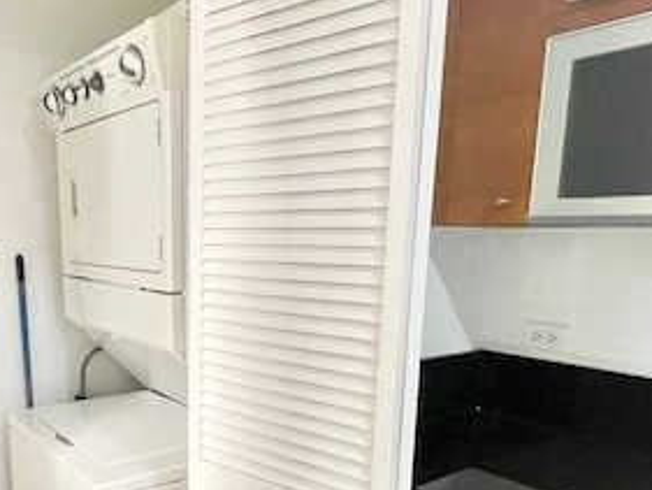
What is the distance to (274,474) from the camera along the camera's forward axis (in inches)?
43.8

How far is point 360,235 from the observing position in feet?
3.40

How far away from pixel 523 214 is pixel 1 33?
1.74m

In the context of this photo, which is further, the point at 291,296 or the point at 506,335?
the point at 506,335

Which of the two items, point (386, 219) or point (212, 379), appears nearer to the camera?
point (386, 219)

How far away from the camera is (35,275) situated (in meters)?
2.05

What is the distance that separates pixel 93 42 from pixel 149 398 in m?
1.32

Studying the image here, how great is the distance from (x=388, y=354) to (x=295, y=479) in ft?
1.07

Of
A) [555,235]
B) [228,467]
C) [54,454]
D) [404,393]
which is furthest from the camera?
[555,235]

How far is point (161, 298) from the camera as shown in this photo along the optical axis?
4.83 ft

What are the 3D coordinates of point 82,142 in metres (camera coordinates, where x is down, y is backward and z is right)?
(-0.30, -1.78, -0.75)

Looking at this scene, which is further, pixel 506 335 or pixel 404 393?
pixel 506 335

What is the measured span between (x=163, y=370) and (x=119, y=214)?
69cm

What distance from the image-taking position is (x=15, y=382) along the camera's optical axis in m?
1.97

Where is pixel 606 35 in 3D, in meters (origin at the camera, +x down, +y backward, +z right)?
(-0.39, -1.39, 0.53)

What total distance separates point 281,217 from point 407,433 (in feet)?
1.47

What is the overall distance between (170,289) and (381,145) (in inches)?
27.2

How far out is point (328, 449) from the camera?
1.04 meters

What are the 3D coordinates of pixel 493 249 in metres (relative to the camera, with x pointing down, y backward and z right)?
(0.04, -1.96, 0.49)

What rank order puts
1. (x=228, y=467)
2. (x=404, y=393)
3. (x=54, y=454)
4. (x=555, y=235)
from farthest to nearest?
(x=555, y=235)
(x=54, y=454)
(x=228, y=467)
(x=404, y=393)

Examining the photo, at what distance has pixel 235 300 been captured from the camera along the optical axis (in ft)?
3.91

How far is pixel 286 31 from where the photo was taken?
1132mm

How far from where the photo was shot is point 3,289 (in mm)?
1965
